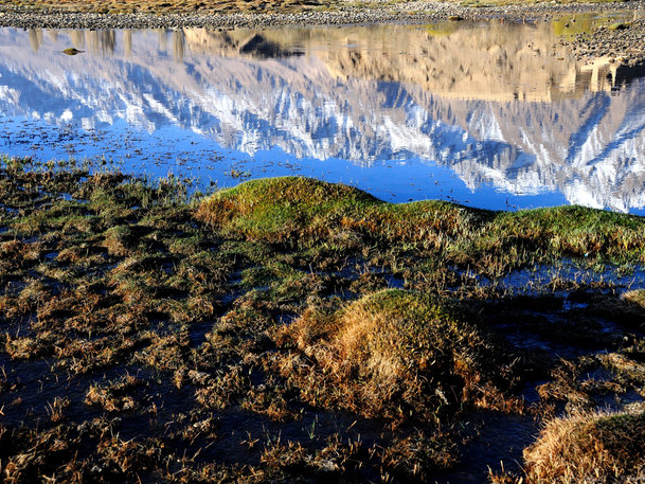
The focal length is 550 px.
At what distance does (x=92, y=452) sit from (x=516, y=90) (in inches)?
2314

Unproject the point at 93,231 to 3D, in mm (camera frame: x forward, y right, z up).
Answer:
(20456, -8404, 388)

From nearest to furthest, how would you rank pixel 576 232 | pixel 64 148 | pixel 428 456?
1. pixel 428 456
2. pixel 576 232
3. pixel 64 148

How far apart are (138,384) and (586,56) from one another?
2665 inches

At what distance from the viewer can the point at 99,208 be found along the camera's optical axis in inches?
909

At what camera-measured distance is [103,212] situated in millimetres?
22539

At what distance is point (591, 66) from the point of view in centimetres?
5853

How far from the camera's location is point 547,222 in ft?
63.6

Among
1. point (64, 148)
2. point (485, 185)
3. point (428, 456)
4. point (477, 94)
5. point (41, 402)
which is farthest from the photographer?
point (477, 94)

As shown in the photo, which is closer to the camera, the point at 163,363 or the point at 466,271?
the point at 163,363

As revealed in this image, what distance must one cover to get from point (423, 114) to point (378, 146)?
2804 cm

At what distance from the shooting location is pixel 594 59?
61199 millimetres

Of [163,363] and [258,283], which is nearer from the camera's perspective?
[163,363]

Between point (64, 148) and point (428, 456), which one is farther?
point (64, 148)

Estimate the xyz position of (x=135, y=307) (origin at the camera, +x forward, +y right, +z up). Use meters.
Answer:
(14.38, -4.85, -1.70)

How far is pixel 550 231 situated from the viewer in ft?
62.2

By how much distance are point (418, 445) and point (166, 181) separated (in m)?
20.8

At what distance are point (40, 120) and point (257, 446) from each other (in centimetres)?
4569

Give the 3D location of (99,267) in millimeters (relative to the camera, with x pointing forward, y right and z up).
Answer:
(17339, -6962, -794)

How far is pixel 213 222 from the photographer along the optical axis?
21204 millimetres

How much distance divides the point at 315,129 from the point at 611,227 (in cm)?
2839

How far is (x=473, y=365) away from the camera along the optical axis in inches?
420

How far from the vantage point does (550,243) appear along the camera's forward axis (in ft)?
60.7
